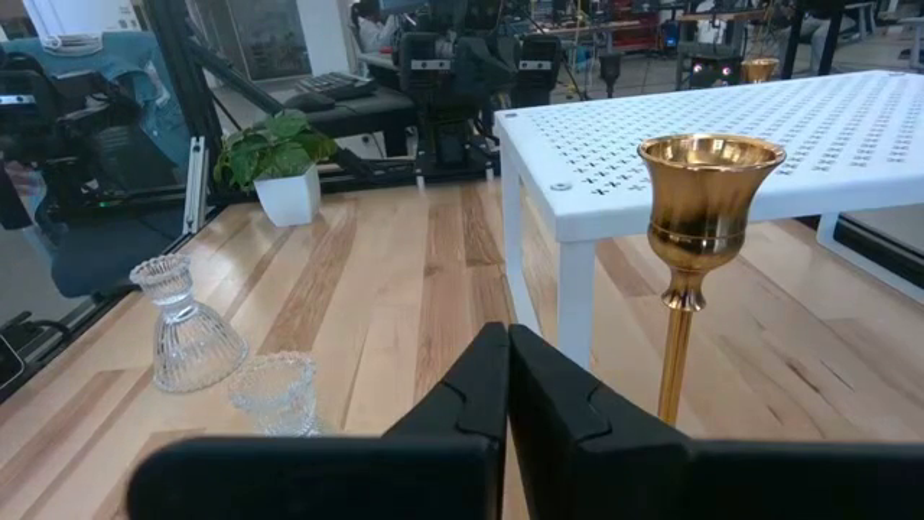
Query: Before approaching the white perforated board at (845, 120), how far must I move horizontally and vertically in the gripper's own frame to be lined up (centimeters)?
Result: right: 20.6 cm, then up: 3.8 cm
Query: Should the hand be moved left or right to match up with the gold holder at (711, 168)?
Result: right
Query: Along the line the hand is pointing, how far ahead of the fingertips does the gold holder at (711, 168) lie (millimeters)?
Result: 18 mm
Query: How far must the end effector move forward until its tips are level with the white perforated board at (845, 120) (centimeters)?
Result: 18.2 cm
